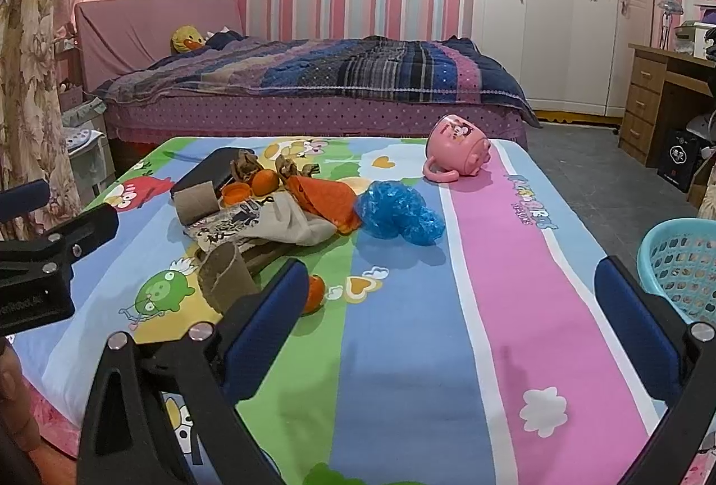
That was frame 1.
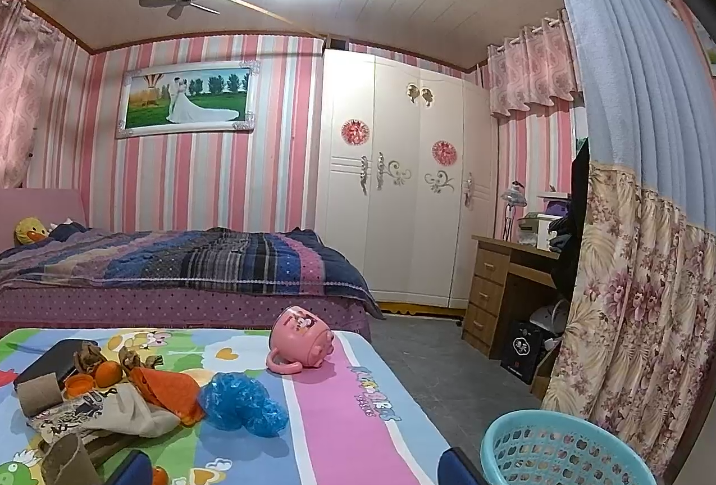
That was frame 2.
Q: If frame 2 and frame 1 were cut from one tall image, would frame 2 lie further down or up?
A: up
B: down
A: A
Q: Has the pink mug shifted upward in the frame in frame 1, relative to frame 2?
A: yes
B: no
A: A
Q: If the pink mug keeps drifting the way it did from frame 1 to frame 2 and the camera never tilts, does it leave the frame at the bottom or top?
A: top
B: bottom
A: B
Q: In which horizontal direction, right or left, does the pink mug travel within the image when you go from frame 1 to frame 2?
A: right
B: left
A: B
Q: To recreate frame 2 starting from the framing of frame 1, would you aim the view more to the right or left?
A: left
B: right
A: B
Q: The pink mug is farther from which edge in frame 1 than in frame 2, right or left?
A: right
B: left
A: B
